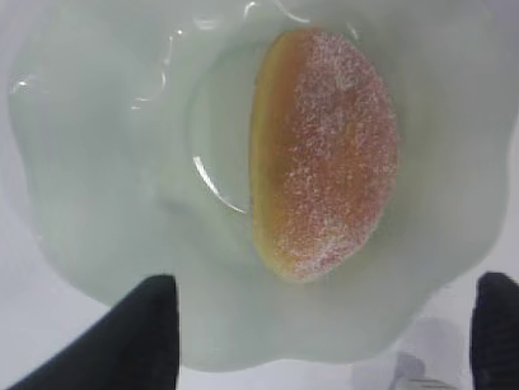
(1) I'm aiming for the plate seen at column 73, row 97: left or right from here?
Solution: Left.
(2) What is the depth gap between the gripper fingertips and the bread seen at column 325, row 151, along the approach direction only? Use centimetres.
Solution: 14.1 centimetres.
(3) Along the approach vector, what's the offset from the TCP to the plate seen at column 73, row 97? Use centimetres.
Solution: 17.1 centimetres.
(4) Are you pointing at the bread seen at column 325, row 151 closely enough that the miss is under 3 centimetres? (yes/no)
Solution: Yes.
